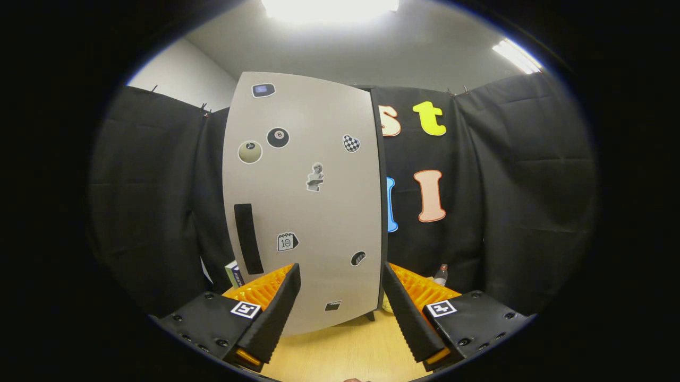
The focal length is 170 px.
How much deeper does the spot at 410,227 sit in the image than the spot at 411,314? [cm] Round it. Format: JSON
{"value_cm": 79}
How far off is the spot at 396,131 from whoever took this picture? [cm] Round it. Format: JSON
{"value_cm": 85}
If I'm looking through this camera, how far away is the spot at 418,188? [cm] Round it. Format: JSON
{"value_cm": 85}
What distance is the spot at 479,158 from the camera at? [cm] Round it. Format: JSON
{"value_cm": 76}
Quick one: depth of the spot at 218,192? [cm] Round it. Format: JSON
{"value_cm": 79}
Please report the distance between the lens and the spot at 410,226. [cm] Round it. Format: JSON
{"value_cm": 85}
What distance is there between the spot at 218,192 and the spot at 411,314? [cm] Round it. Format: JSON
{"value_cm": 104}
